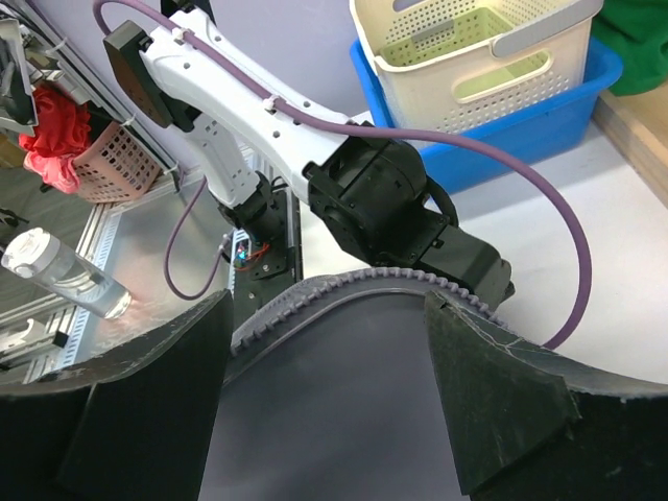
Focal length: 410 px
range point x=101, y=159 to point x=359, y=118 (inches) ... 23.1
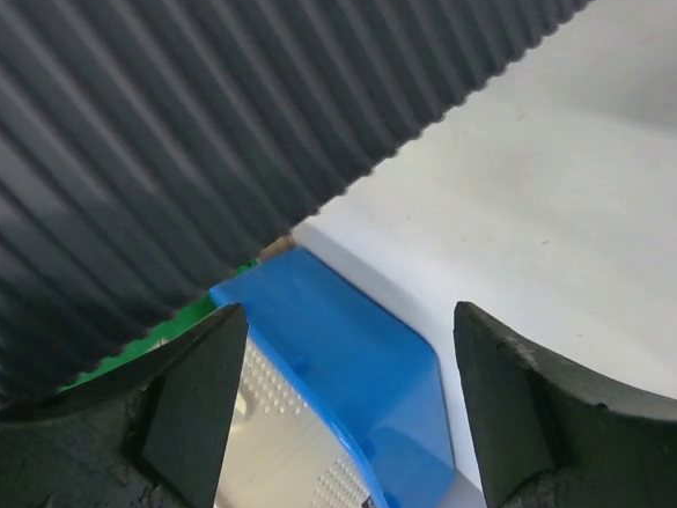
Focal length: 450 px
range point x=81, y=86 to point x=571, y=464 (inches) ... 3.7
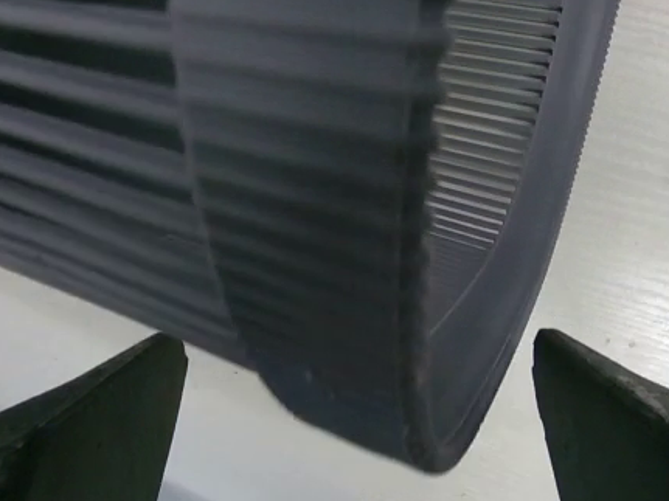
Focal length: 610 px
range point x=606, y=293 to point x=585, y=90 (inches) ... 3.5
